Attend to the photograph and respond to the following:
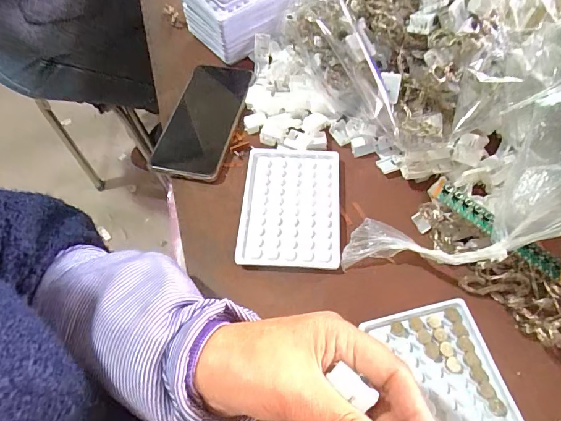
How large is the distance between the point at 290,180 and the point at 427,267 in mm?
158

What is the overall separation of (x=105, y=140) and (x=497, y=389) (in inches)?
59.94

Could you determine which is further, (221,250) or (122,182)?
(122,182)

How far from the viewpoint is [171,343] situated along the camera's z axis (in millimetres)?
219

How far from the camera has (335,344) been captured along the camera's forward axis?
8.15 inches

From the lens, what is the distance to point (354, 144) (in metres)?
0.397

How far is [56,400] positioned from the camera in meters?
0.201

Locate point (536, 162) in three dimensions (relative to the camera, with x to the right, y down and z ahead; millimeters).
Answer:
(181, -34, 253)

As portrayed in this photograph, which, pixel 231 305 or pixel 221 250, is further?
pixel 221 250

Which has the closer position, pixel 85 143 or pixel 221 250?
pixel 221 250

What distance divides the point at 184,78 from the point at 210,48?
0.210ft

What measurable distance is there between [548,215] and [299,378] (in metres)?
0.205

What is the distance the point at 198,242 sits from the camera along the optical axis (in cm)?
35.8

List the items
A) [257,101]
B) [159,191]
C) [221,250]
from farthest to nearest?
[159,191] → [257,101] → [221,250]

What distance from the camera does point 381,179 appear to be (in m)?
0.387

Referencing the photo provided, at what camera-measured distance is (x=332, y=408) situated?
184 mm

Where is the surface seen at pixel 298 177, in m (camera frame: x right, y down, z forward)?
(0.019, -0.034, 0.382)

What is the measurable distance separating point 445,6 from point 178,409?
0.370m

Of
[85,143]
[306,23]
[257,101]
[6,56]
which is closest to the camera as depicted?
[306,23]

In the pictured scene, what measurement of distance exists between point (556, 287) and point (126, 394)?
13.31 inches

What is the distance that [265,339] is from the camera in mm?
210

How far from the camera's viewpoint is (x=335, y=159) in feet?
1.290

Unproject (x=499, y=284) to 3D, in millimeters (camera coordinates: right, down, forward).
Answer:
(191, 65, 313)
